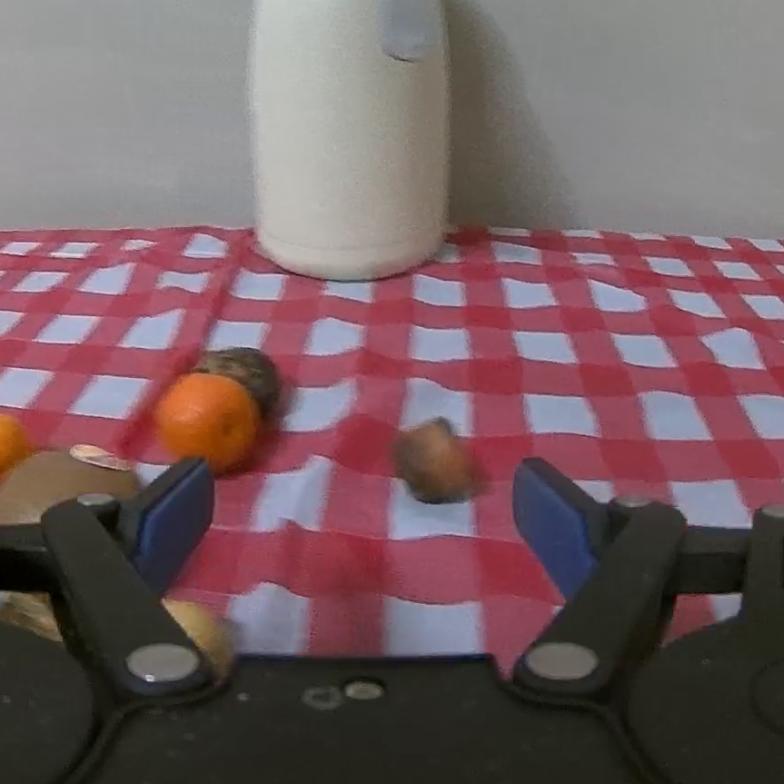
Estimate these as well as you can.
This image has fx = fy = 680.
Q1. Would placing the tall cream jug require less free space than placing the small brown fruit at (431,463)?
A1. no

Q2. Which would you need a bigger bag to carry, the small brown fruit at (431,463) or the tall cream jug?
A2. the tall cream jug

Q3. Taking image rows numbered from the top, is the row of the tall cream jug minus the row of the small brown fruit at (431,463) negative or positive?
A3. negative

